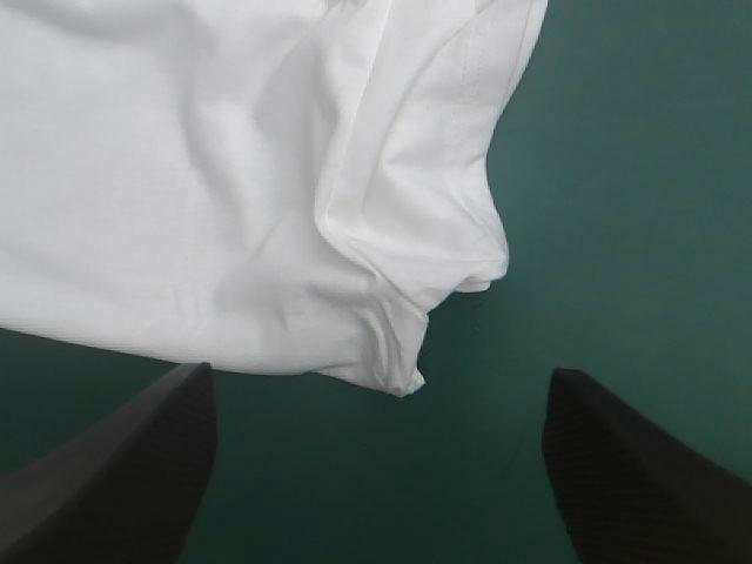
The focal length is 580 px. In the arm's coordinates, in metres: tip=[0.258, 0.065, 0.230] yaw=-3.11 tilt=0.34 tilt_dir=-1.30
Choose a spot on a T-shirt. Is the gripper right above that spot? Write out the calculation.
T-shirt: at (243, 187)
Spot straight below the gripper: (401, 323)
Offset right in the image ≈ -0.076 m
Offset up in the image ≈ 0.058 m
Image right, in the arm's axes = (cos(yaw), sin(yaw)) = (cos(-3.11), sin(-3.11)) = (-1.000, -0.032)
Image up, in the arm's axes = (-sin(yaw), cos(yaw)) = (0.032, -1.000)
Move = offset right · image right + offset up · image up = -0.076 · (-1.000, -0.032) + 0.058 · (0.032, -1.000) = (0.078, -0.056) m
Target = tip + move = (0.258, 0.065) + (0.078, -0.056) = (0.336, 0.009) m
Distance to move = √(0.078² + (-0.056)²) = 0.096 m
Lined up (within 0.02 m)? 0.096 ≥ 0.02, so no
